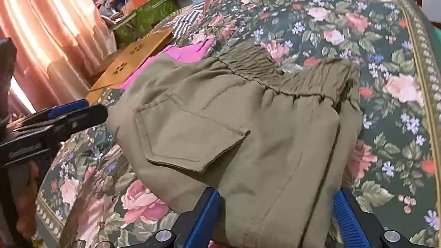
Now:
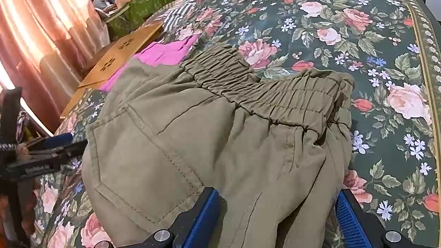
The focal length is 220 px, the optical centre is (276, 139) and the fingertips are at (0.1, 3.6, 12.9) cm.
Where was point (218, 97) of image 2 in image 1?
[250, 81]
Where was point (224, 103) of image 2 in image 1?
[255, 85]
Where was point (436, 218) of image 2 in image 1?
[432, 178]
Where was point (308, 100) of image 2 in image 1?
[324, 79]
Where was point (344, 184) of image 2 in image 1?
[355, 150]
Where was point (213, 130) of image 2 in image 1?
[249, 108]
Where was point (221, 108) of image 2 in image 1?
[253, 89]
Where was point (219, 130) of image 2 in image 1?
[253, 107]
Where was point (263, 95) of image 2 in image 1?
[287, 81]
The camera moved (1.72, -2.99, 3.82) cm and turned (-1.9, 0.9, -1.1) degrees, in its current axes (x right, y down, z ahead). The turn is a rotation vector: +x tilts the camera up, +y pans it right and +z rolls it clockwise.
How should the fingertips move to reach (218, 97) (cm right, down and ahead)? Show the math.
In image 1: (250, 81)
Lens distortion: small
Without the rotation = (250, 81) rotated by (1.9, -0.9, 1.1) degrees = (247, 72)
Shift in x = 247 - 218 = 29 px
Pixels from centre = 247 - 276 = -29 px
Depth = (focal length · move right - pixels from centre · move ahead) / shift = (220 · 1.72 - (-29) · 3.82) / 29 = (378.4 - (-110.78)) / 29 = 489.18 / 29 = 16.9 cm
Right of the camera ≈ -4.6 cm
Down from the camera ≈ -3.3 cm
Offset = (right, down, depth) - fingertips = (-4.6, -3.3, 16.9) - (0.1, 3.6, 12.9) = (-4.7, -6.9, 4.0) cm
Between the fingers? no
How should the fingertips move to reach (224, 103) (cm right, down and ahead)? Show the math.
In image 1: (255, 85)
Lens distortion: small
Without the rotation = (255, 85) rotated by (1.9, -0.9, 1.1) degrees = (252, 77)
Shift in x = 252 - 224 = 28 px
Pixels from centre = 252 - 276 = -24 px
Depth = (focal length · move right - pixels from centre · move ahead) / shift = (220 · 1.72 - (-24) · 3.82) / 28 = (378.4 - (-91.68)) / 28 = 470.08 / 28 = 16.8 cm
Right of the camera ≈ -4.1 cm
Down from the camera ≈ -2.9 cm
Offset = (right, down, depth) - fingertips = (-4.1, -2.9, 16.8) - (0.1, 3.6, 12.9) = (-4.2, -6.5, 3.9) cm
Between the fingers? no
